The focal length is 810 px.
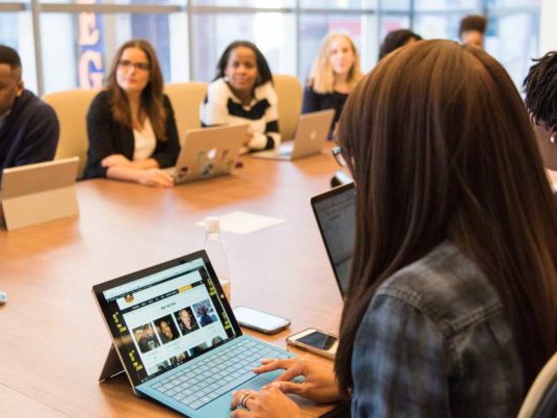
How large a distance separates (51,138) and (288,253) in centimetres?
122

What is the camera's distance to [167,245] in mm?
2393

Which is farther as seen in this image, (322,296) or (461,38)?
(461,38)

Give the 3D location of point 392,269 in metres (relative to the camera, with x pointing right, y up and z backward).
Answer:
(0.15, -0.08, -1.07)

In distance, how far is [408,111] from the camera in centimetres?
105

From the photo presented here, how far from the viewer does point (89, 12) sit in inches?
210

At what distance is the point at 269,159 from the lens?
3.92 m

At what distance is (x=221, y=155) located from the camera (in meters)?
3.41

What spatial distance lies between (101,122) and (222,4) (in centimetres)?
303

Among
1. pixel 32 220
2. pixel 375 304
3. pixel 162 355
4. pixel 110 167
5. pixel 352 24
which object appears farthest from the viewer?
pixel 352 24

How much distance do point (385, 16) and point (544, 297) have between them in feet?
24.8

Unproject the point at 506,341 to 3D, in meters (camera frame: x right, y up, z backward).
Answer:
(0.29, -0.17, -1.05)

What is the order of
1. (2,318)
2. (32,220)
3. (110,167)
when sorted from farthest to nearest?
(110,167) → (32,220) → (2,318)

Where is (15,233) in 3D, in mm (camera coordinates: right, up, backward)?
(-831, -77, -2521)

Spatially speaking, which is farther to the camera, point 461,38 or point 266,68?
point 461,38

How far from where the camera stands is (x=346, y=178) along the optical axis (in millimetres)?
3010

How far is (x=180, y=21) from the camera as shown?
6.05 metres

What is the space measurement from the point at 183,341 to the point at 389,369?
0.62 m

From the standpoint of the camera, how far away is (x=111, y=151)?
3539 millimetres

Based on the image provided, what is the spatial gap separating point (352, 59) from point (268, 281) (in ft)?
10.4

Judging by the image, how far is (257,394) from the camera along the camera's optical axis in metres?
1.34

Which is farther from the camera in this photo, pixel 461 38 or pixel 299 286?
pixel 461 38

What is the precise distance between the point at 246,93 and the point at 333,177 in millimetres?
1161
